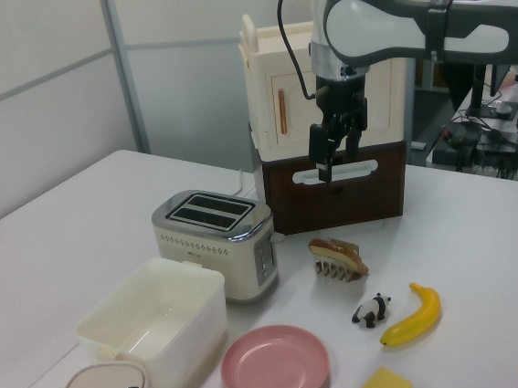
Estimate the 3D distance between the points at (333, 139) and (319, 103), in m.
0.062
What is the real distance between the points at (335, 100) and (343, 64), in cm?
5.9
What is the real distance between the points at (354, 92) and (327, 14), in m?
0.177
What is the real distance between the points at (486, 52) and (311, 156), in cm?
32.6
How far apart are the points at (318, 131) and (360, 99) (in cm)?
8.1
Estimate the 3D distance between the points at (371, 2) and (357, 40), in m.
0.045
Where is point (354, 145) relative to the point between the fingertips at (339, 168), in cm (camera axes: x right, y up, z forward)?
2.6, 4.0, 1.2
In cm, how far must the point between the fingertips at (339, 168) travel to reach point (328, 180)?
5.0
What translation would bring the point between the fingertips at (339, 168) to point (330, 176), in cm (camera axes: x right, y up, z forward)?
-2.0, -1.7, -4.4
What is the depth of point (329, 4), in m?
0.681
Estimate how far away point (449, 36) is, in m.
0.615
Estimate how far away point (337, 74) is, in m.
0.809
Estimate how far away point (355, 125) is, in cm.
91.0
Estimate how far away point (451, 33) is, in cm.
61.2
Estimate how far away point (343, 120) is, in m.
0.882
